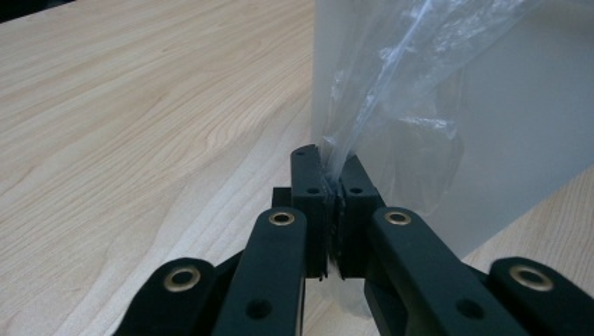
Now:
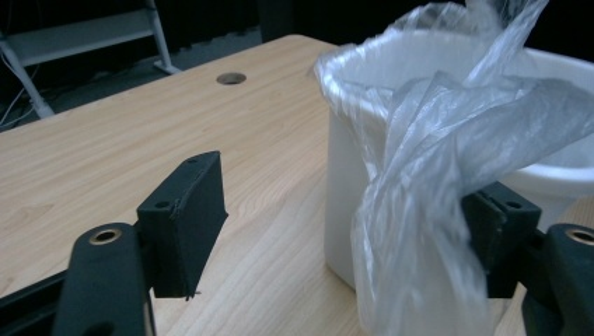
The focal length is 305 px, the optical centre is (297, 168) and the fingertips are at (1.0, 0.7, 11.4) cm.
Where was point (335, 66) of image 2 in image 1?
out of view
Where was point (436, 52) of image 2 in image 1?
out of view
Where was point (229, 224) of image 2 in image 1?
[195, 157]
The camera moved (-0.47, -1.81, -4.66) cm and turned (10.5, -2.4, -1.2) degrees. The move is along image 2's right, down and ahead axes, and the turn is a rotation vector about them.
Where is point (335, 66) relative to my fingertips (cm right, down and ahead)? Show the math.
Match in image 1: out of view, so can't triangulate
Depth by eye ≈ 14.9 cm
Right of the camera = (x - centre x) × depth / focal length = (335 - 297) × 14.9 / 305 = 1.9 cm
Down from the camera = (y - centre y) × depth / focal length = (66 - 168) × 14.9 / 305 = -5.0 cm
From the fingertips = (right, down, depth) - fingertips = (1.9, -5.0, 14.9) - (1.0, 0.7, 11.4) = (0.9, -5.7, 3.5) cm
Would the fingertips close on that exact spot? no
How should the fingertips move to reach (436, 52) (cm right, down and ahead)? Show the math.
Match in image 1: out of view, so can't triangulate
Depth by eye ≈ 18.9 cm
Right of the camera = (x - centre x) × depth / focal length = (436 - 297) × 18.9 / 305 = 8.6 cm
Down from the camera = (y - centre y) × depth / focal length = (52 - 168) × 18.9 / 305 = -7.2 cm
From the fingertips = (right, down, depth) - fingertips = (8.6, -7.2, 18.9) - (1.0, 0.7, 11.4) = (7.6, -7.9, 7.5) cm
Would the fingertips close on that exact spot? no
